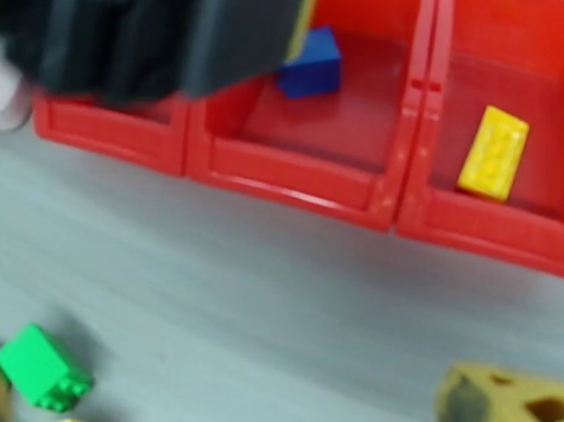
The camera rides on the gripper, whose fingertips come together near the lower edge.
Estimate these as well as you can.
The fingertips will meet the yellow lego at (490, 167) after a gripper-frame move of 6.2 in to the right, 1.8 in down and 7.0 in forward.
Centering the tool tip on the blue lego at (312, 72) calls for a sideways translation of 2.1 in to the right.
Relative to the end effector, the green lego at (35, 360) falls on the left.
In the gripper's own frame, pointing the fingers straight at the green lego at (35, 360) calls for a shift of 4.2 in to the left and 4.8 in down.
